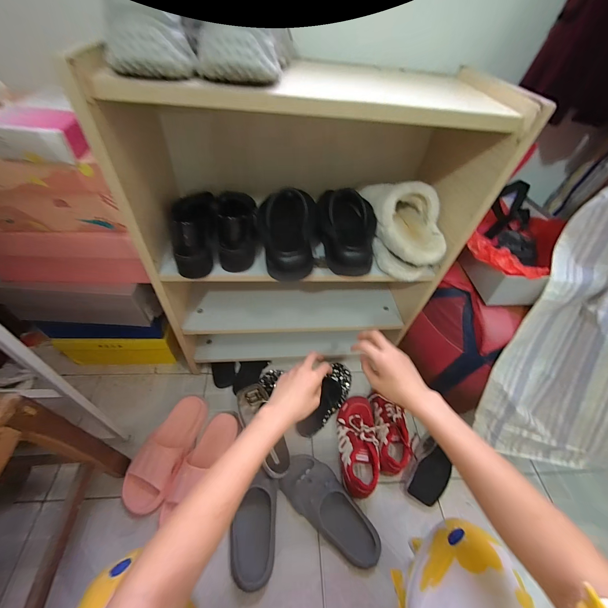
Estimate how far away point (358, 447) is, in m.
0.668
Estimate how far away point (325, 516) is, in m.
0.593
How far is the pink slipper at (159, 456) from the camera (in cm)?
68.2
